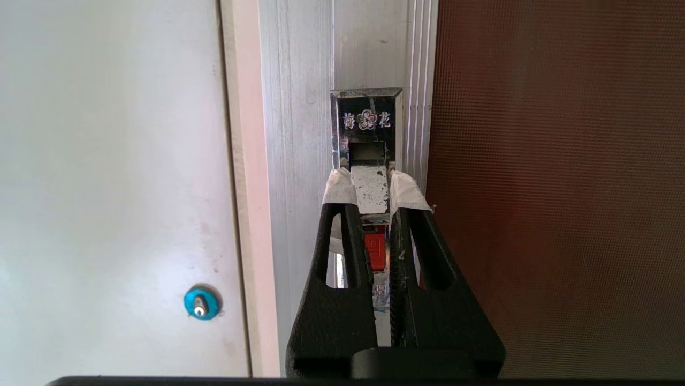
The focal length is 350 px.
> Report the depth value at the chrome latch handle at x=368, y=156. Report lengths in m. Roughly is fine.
0.15 meters
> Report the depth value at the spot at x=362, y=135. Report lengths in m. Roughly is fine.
0.15 meters
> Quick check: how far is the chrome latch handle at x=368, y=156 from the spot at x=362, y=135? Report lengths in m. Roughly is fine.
0.01 meters
